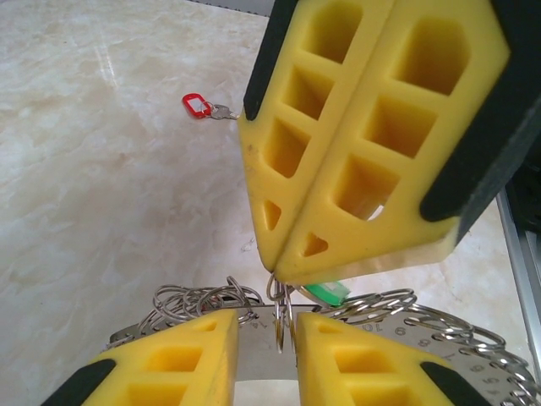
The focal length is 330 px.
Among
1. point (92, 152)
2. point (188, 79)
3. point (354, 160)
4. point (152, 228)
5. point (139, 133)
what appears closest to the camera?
point (354, 160)

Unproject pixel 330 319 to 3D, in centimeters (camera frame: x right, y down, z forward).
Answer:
(1.7, 2.9, 8.5)

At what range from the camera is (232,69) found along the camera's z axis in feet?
1.430

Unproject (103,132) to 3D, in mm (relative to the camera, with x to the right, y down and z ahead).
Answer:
(-165, -75, 338)

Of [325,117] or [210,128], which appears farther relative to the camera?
[210,128]

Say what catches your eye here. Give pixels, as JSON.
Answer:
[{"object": "green key", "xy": [326, 293]}]

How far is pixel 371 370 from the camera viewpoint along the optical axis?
7.3cm

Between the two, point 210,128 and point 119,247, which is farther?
point 210,128

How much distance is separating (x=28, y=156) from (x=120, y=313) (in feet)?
0.628

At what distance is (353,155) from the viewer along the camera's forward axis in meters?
0.061

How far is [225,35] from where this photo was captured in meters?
0.499

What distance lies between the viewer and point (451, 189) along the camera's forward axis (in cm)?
5.1

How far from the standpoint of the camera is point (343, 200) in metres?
0.068

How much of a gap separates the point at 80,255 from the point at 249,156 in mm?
224

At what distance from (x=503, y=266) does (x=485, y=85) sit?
0.291 meters

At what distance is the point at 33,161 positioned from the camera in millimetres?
305

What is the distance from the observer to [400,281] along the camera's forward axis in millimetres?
259

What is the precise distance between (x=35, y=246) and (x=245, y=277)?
16.1 centimetres
